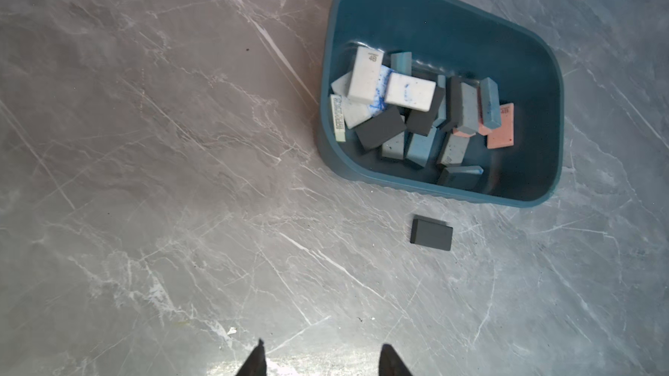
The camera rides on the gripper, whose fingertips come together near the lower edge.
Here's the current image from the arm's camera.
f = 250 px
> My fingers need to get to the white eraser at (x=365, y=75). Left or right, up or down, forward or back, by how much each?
1 inch right, then 4 inches up, then 8 inches forward
